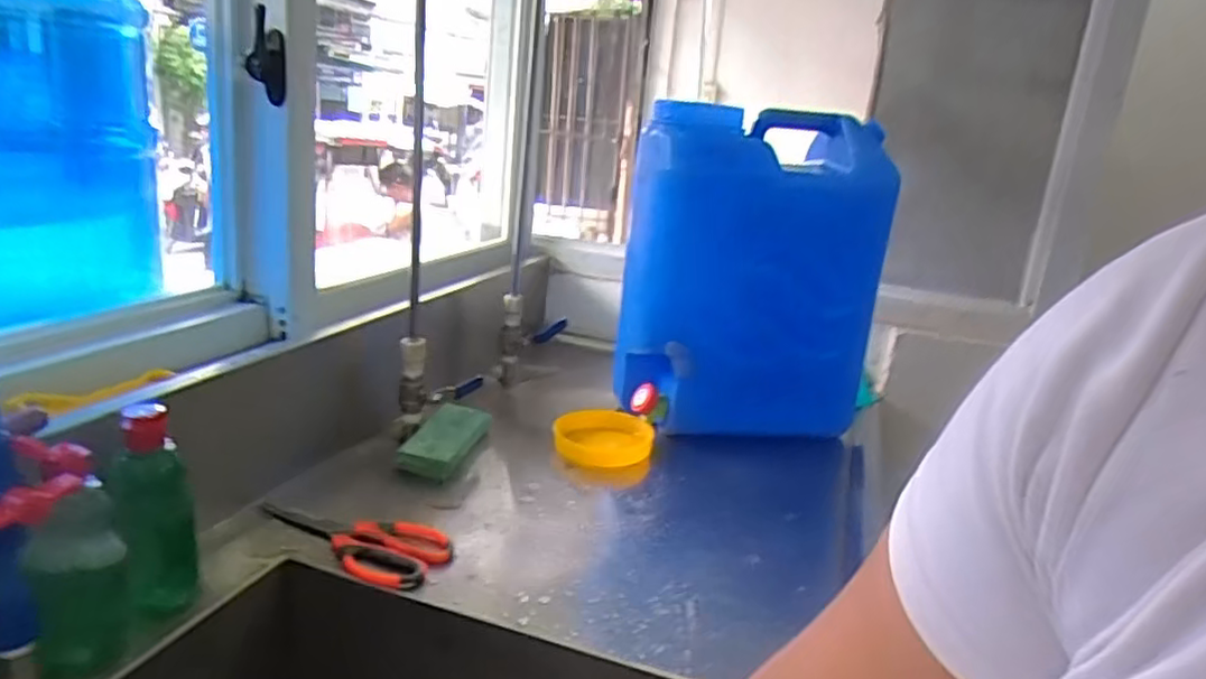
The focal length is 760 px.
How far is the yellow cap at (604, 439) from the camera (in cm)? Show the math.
Edges: (553, 439), (654, 439)
True span ≈ 12.9 cm
Apparent span = 654 − 553 = 101 px
Depth = focal length × true span ÷ apparent span = 760 × 12.9 ÷ 101 = 97.1 cm
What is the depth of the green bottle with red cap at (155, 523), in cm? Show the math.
Edges: (136, 403), (171, 615)
True span ≈ 16.2 cm
Apparent span = √((171 − 136)² + (615 − 403)²) = 215 px
Depth = focal length × true span ÷ apparent span = 760 × 16.2 ÷ 215 = 57.3 cm
